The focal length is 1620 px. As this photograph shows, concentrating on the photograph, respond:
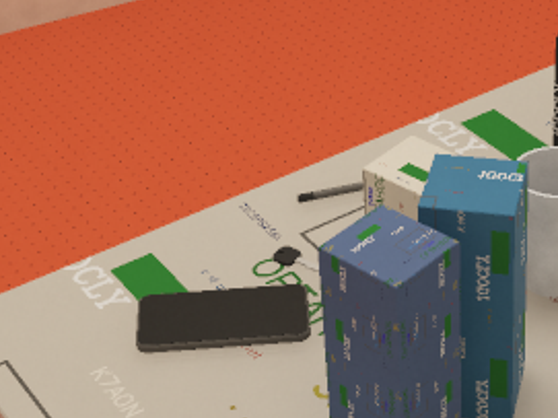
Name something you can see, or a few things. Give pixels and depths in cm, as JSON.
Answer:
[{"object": "phone", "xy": [223, 318], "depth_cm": 136.8}, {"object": "box", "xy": [486, 272], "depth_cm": 117.1}]

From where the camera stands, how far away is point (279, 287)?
1.40 meters

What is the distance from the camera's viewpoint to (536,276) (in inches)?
53.74

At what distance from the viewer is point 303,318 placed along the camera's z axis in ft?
4.46

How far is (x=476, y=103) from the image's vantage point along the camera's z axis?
1.63 m

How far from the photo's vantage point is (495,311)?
1.19 metres

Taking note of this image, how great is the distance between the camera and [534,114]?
1.60 meters

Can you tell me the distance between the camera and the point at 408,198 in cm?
139.3
